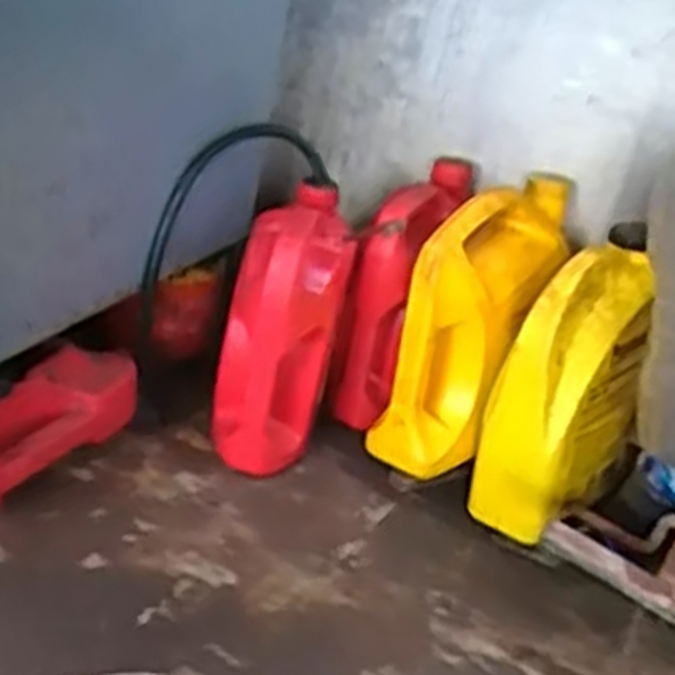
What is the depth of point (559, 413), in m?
1.073
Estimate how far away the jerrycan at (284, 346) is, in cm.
118.2
